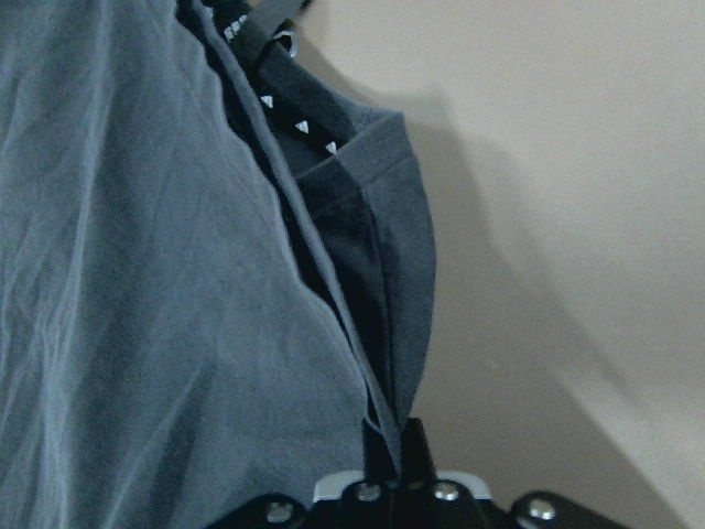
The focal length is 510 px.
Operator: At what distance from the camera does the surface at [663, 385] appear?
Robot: 16.3 centimeters
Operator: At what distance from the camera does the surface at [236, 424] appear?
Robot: 19.6 centimeters
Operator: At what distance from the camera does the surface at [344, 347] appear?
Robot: 18.2 centimeters
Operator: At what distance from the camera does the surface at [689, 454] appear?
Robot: 15.9 centimeters
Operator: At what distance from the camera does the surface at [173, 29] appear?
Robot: 23.0 centimeters
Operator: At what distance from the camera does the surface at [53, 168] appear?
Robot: 25.3 centimeters
